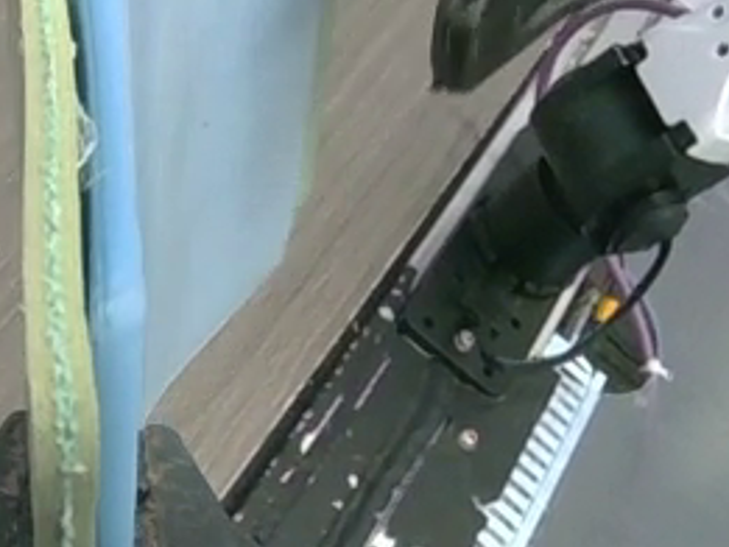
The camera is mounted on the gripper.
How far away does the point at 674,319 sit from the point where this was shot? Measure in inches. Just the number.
30.4
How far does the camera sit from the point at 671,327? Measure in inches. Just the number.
30.2
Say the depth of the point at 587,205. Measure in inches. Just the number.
25.0
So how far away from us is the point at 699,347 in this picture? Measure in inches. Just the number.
30.3
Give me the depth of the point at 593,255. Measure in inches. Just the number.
26.8
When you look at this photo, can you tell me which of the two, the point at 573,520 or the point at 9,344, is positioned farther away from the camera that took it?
point at 573,520
